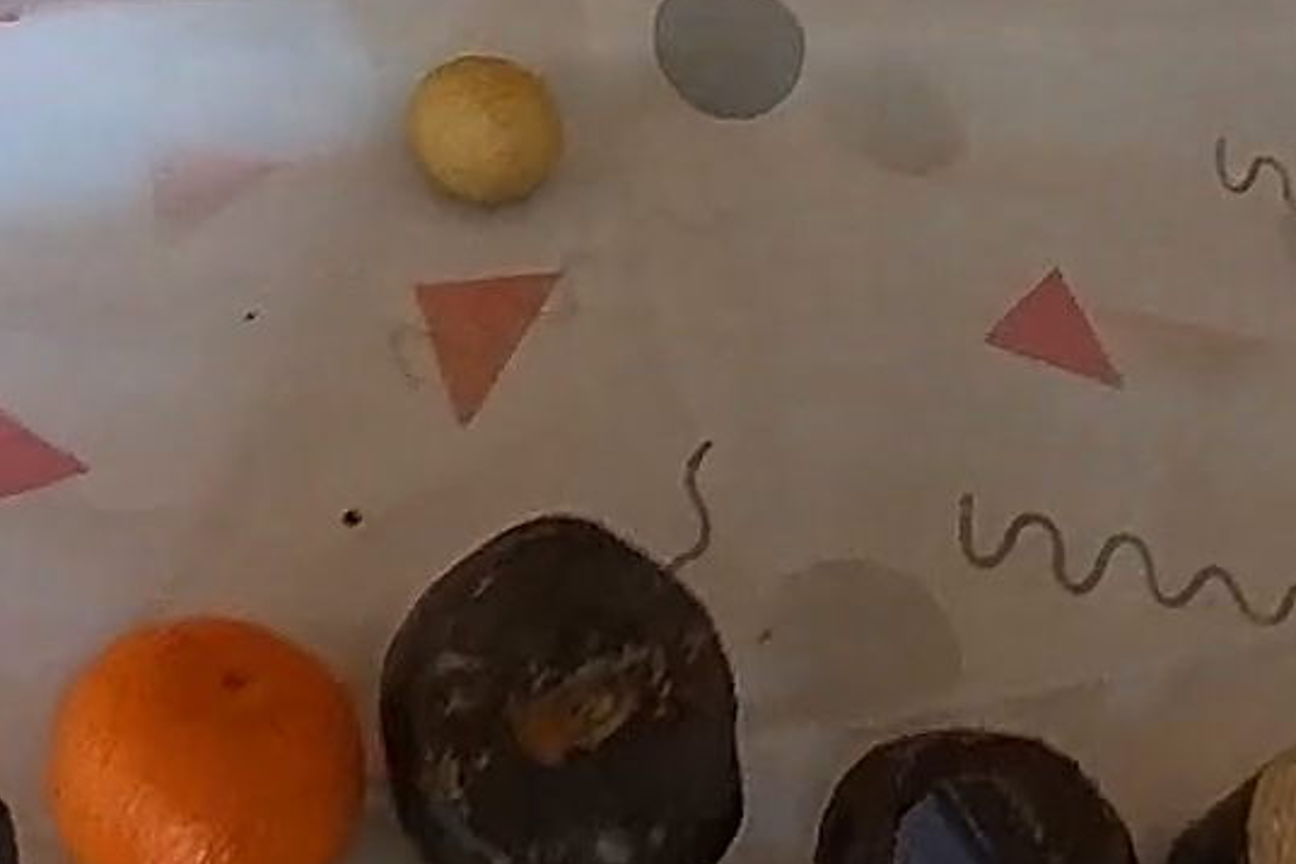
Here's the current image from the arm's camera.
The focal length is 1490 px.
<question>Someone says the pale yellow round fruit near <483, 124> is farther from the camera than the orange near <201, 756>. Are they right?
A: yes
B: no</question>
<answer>A</answer>
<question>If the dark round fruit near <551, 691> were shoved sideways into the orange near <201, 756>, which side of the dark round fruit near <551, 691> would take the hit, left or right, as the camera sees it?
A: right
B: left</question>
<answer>B</answer>
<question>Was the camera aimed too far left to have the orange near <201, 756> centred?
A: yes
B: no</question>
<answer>B</answer>
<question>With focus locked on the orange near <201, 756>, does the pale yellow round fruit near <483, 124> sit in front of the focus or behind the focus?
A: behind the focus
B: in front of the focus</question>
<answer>A</answer>
